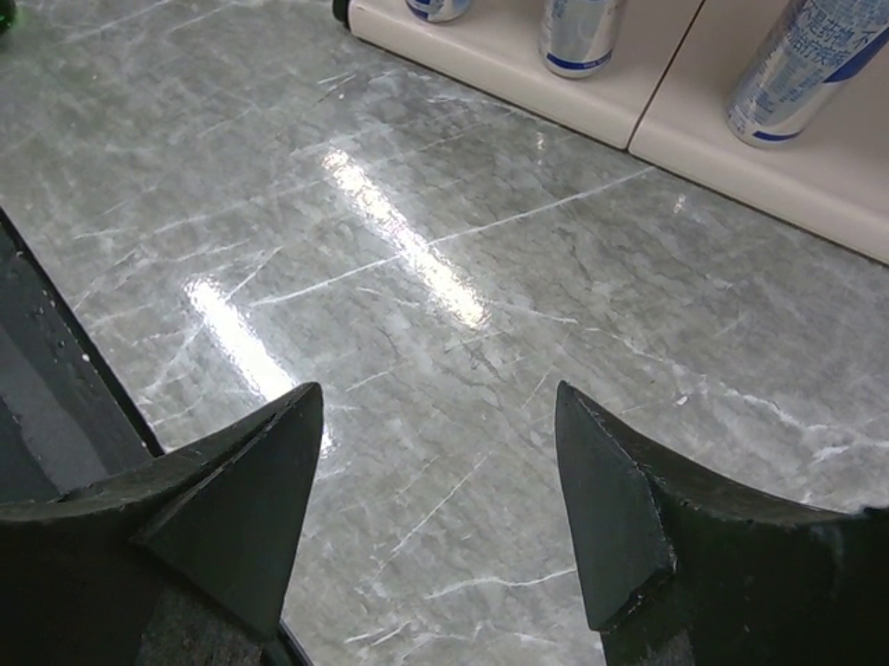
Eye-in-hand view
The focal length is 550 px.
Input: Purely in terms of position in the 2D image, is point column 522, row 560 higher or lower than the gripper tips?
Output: Point column 522, row 560 is lower in the 2D image.
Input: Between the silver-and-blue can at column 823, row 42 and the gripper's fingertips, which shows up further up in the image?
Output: The silver-and-blue can at column 823, row 42 is further up in the image.
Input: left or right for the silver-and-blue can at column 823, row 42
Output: Easy: right.
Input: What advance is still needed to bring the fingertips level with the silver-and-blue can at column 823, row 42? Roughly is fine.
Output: The silver-and-blue can at column 823, row 42 is 0.20 meters ahead.
